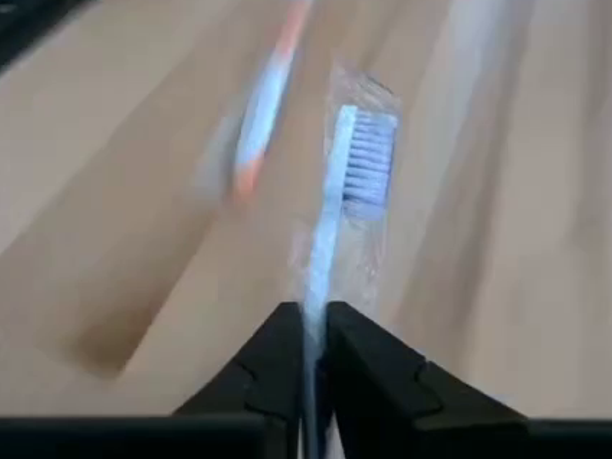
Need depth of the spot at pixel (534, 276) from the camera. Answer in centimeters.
The spot at pixel (534, 276) sits about 18.0 cm away.

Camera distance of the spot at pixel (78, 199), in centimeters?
That's 13.7 cm.

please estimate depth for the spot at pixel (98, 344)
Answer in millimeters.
It's 119 mm away.

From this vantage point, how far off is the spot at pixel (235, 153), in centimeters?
Depth: 16.3 cm.

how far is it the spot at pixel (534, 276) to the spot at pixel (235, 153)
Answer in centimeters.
The distance is about 11.9 cm.

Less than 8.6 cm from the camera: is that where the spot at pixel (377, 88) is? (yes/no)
No.

